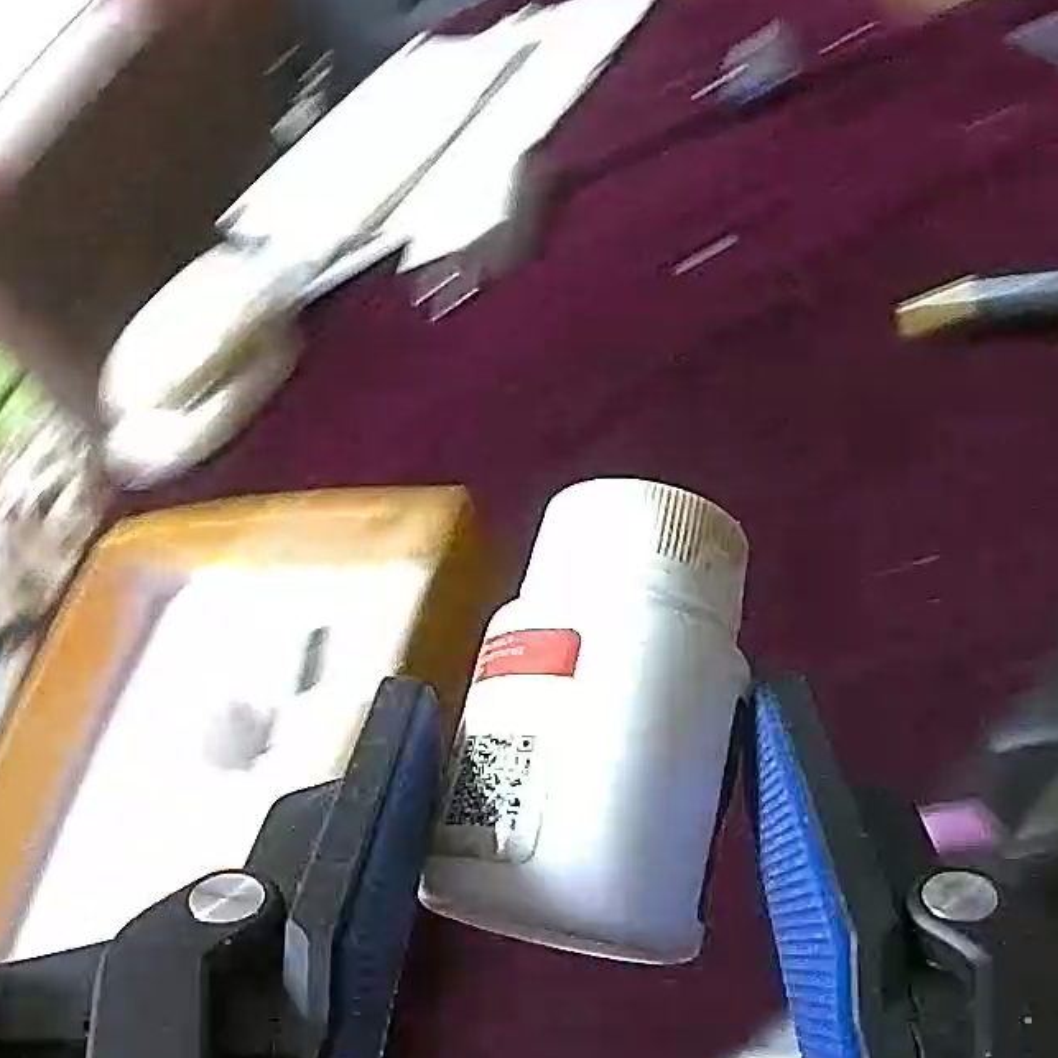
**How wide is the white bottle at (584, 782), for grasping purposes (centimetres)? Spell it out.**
three centimetres

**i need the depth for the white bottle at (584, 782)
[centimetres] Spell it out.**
ten centimetres

